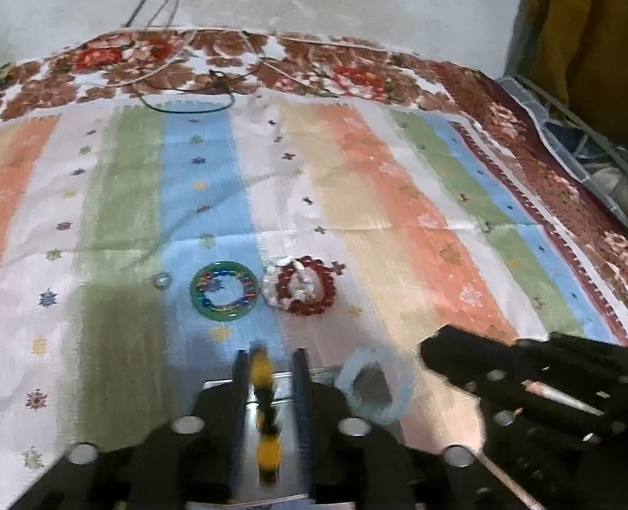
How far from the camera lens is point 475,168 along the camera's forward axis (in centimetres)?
71.5

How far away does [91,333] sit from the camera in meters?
0.27

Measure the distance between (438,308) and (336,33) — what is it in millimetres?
881

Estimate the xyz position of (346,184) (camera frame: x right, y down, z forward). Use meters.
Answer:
(0.051, -0.107, 0.517)

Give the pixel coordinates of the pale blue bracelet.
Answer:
(376, 385)

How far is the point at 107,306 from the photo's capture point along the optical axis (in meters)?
0.30

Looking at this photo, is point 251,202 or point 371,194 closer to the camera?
point 251,202

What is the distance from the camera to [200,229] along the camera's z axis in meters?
0.39

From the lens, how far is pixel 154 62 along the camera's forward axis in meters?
0.68

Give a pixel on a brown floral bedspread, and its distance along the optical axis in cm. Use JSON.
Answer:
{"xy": [320, 71], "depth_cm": 79.5}

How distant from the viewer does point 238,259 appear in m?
0.38

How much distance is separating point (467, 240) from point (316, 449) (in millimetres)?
511

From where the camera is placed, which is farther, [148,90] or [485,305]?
[148,90]

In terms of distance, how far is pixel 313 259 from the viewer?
0.40 metres

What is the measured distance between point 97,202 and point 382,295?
1.251 ft

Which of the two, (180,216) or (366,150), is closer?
(180,216)

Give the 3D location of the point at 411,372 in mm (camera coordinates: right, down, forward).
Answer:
(102, 117, 324)

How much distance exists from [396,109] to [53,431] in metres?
0.89

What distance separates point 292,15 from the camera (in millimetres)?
808
